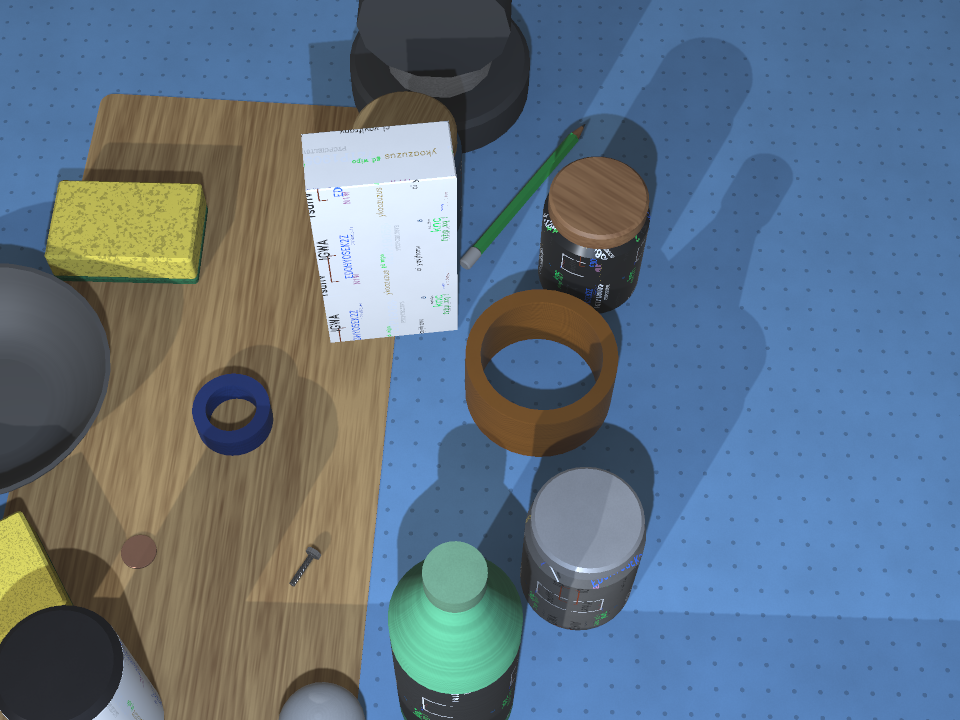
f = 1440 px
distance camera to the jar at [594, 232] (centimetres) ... 88.1
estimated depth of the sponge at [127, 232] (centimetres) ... 95.2
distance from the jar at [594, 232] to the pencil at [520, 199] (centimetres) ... 12.7
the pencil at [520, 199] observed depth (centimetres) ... 99.6
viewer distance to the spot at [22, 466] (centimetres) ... 89.5
